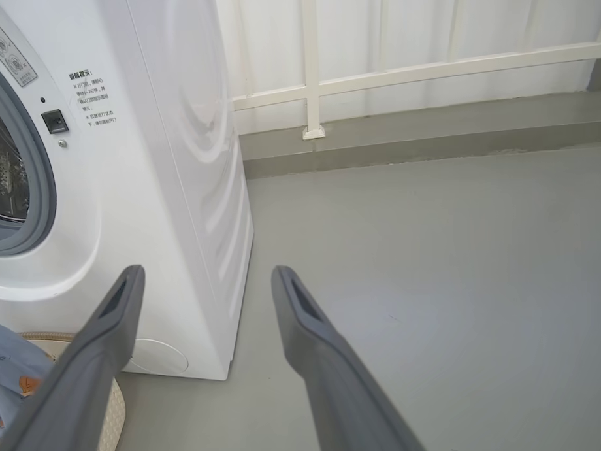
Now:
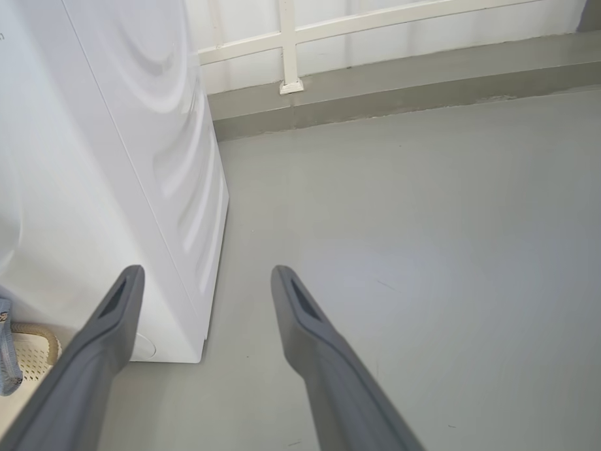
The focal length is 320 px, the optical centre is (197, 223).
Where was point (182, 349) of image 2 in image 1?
[213, 366]
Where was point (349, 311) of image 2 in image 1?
[363, 343]
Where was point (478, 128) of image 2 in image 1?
[489, 179]
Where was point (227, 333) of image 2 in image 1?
[251, 356]
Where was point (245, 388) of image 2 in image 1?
[268, 406]
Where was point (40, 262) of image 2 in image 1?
[104, 281]
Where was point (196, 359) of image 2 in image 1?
[224, 378]
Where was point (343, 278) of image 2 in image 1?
[359, 312]
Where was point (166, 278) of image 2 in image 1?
[205, 301]
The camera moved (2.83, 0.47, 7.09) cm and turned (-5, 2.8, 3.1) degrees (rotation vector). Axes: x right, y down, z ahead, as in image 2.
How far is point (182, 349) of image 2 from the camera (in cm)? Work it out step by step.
Same point in image 1: (213, 366)
Lens distortion: small
With the camera's turn undone = (213, 366) rotated by (5, -2.8, -3.1) degrees = (204, 333)
Shift in x = 204 − 182 = 22 px
Pixels from centre = 204 − 197 = 7 px
Depth = (focal length × move right − pixels from centre × move ahead) ÷ shift = (320 × 2.83 − 7 × 7.09) ÷ 22 = (905.6 − 49.63) ÷ 22 = 855.97 ÷ 22 = 38.9 cm
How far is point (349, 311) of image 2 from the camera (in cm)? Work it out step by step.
Same point in image 1: (363, 343)
Lens distortion: small
With the camera's turn undone = (363, 343) rotated by (5, -2.8, -3.1) degrees = (345, 302)
Shift in y = 302 − 311 = -9 px, too small to triangulate
Depth by eye ≈ 43.7 cm
